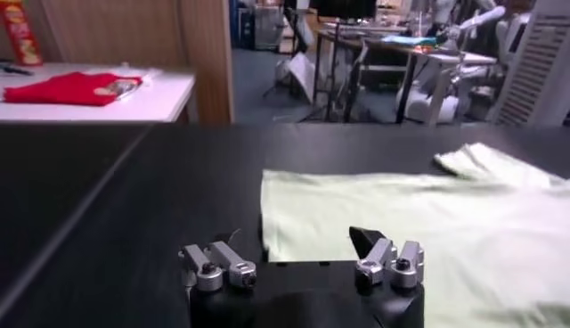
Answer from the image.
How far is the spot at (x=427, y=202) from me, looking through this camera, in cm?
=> 42.8 cm
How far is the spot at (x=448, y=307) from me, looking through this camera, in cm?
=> 27.6 cm
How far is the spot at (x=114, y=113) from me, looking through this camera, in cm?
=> 68.9 cm
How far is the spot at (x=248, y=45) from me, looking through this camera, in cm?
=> 649.3 cm
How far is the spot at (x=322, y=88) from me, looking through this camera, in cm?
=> 344.1 cm
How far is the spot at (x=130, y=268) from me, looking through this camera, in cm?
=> 30.6 cm
